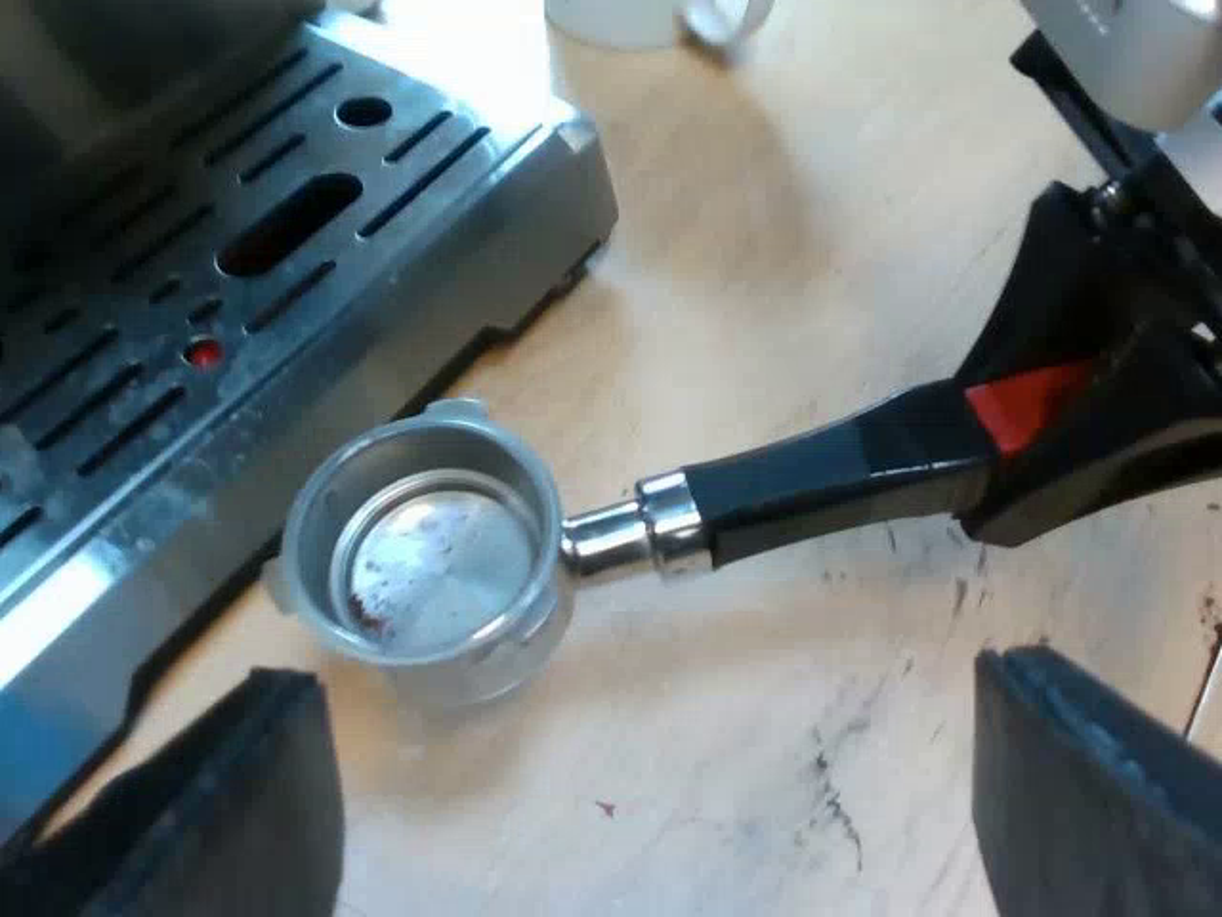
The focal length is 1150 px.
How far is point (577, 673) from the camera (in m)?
0.33
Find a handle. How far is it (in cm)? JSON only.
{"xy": [913, 457], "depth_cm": 26.7}
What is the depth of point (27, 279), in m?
0.34
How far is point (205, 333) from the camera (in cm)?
32.9
